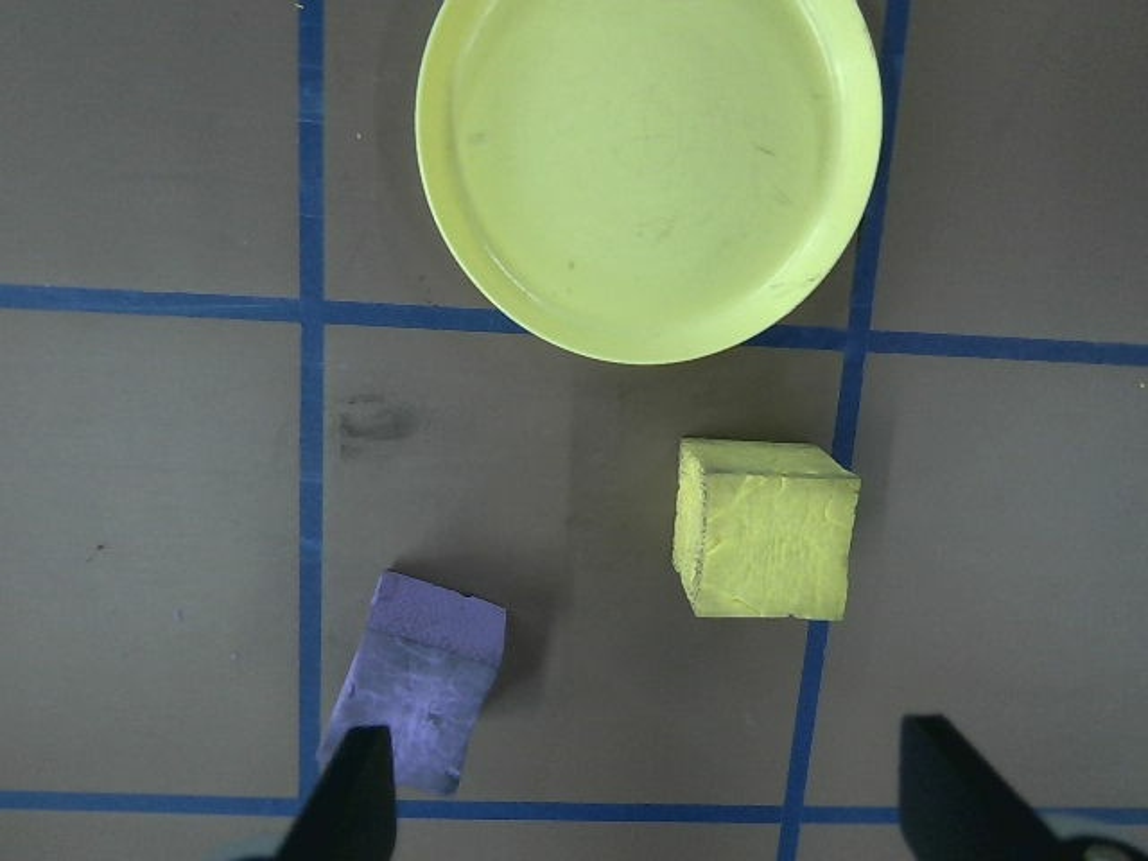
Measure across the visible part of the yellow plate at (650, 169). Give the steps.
Real size ≈ 18.1 cm
Edge pixels: (422, 182), (872, 182)
Apparent size = 872 − 422 = 450 px
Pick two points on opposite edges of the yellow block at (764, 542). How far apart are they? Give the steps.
Real size ≈ 7.7 cm
Edge pixels: (761, 617), (770, 441)
Apparent size = √((770 − 761)² + (617 − 441)²) = 176 px
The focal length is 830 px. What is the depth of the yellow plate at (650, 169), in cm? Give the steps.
Depth = focal length × real size / apparent size = 830 × 18.1 / 450 = 33.4 cm
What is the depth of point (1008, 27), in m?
0.345
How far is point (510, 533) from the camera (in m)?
0.379
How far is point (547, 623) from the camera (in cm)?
38.9
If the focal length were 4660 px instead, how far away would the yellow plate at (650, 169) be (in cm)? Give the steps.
Depth = focal length × real size / apparent size = 4660 × 18.1 / 450 = 187.4 cm
